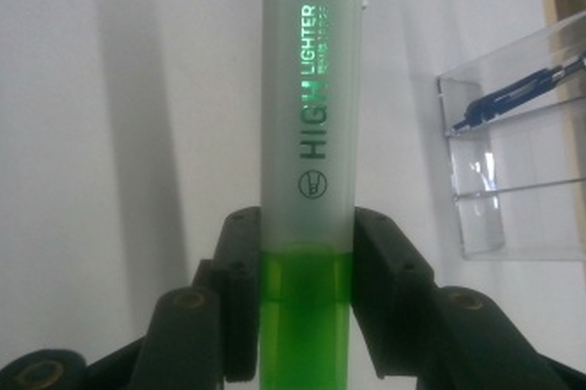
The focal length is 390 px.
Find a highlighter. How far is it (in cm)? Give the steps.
Location: (311, 27)
Edges: (262, 198), (354, 200)
Size in pixels = √((354 − 262)² + (200 − 198)²) = 92 px
Physical size ≈ 1.9 cm
Distance from the camera = focal length × physical size / size in pixels = 390 × 1.9 / 92 = 8.1 cm
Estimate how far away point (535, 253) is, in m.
0.22
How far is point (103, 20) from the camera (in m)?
0.14
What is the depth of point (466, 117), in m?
0.24
